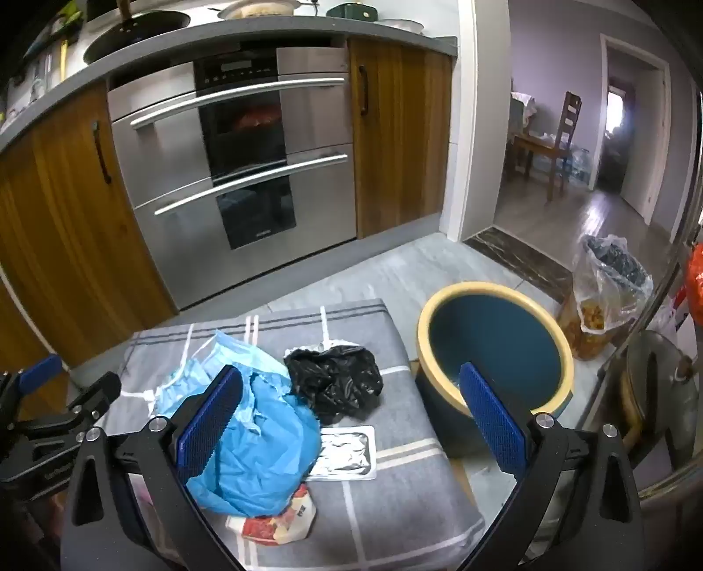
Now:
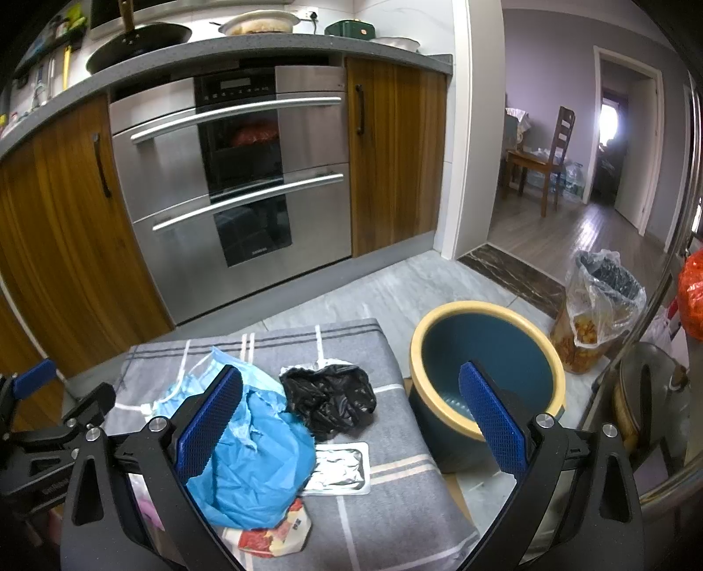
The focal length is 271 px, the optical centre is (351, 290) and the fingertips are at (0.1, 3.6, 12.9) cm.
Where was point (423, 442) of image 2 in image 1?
[430, 426]
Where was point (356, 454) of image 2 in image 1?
[362, 438]
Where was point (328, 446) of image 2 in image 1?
[334, 430]
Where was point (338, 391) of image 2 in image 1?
[344, 372]
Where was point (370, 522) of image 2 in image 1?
[376, 508]
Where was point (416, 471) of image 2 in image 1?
[423, 455]
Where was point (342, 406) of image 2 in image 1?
[348, 388]
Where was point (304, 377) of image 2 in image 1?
[309, 359]
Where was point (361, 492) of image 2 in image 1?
[367, 477]
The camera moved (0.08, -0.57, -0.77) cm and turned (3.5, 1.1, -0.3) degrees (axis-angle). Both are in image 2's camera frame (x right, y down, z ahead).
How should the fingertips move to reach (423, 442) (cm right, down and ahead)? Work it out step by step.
Same point in image 1: (430, 426)
Lens distortion: too large to triangulate
Depth by eye ≈ 29.5 cm
Right of the camera ≈ 9.1 cm
Down from the camera ≈ 19.2 cm
Offset = (right, down, depth) − fingertips = (9.1, 19.2, 29.5) − (0.1, 3.6, 12.9) = (9.0, 15.6, 16.6) cm
Between the fingers? no
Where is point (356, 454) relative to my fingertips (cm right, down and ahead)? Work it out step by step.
Same point in image 1: (362, 438)
Lens distortion: too large to triangulate
Depth by eye ≈ 28.3 cm
Right of the camera ≈ 0.6 cm
Down from the camera ≈ 19.6 cm
Offset = (right, down, depth) − fingertips = (0.6, 19.6, 28.3) − (0.1, 3.6, 12.9) = (0.5, 16.0, 15.4) cm
Between the fingers? no
